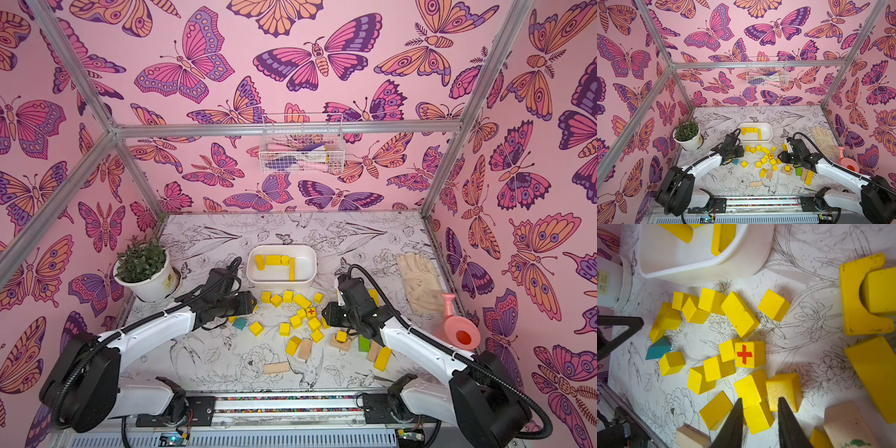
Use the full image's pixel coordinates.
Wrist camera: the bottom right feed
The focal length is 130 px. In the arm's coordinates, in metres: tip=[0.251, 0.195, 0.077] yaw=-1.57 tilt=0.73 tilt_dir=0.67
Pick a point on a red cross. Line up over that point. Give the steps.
Red cross: pixel (747, 355)
Going straight down, the gripper lands at: (779, 390)
Offset right in the image ≈ -0.039 m
Offset up in the image ≈ 0.032 m
Image right, in the arm's axes = (cos(yaw), sin(yaw)) = (cos(-1.57), sin(-1.57)) = (0.001, -1.000)
Image up, in the arm's axes = (-sin(yaw), cos(yaw)) = (1.000, 0.001)
Move = offset right × image right + offset up × image up = -0.039 × (0.001, -1.000) + 0.032 × (1.000, 0.001) = (0.032, 0.039) m
Target = tip + move = (0.251, 0.195) + (0.032, 0.039) = (0.283, 0.234) m
Length of the move = √(0.032² + 0.039²) = 0.050 m
Lined up before the move (within 0.02 m)? 0.050 ≥ 0.02, so no
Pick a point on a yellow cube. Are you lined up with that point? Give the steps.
Yellow cube: pixel (758, 420)
Going straight down, the gripper lands at: (779, 390)
Offset right in the image ≈ -0.033 m
Offset up in the image ≈ -0.043 m
Image right, in the arm's axes = (cos(yaw), sin(yaw)) = (cos(-1.57), sin(-1.57)) = (0.001, -1.000)
Image up, in the arm's axes = (-sin(yaw), cos(yaw)) = (1.000, 0.001)
Move = offset right × image right + offset up × image up = -0.033 × (0.001, -1.000) + (-0.043) × (1.000, 0.001) = (-0.043, 0.033) m
Target = tip + move = (0.251, 0.195) + (-0.043, 0.033) = (0.208, 0.228) m
Length of the move = √((-0.043)² + 0.033²) = 0.054 m
Lined up (within 0.02 m)? 0.054 ≥ 0.02, so no
